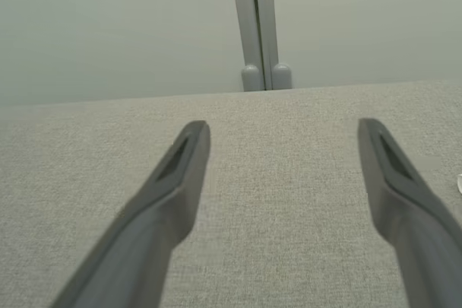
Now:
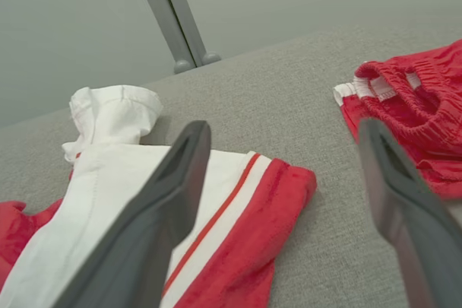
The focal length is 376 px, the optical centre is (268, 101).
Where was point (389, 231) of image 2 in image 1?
on the gripper
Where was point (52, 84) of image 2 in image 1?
[118, 58]
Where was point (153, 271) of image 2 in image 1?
on the gripper
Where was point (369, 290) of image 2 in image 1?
out of view
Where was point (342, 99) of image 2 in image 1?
out of view
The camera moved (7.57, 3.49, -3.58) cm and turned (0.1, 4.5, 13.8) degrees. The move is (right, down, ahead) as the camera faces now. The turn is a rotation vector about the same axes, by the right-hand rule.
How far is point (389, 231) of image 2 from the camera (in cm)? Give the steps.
In image 1: it moves with the camera, so can't triangulate
Estimated depth: about 8.4 cm
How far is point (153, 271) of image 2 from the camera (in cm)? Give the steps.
In image 1: it moves with the camera, so can't triangulate
Estimated depth: about 7.0 cm
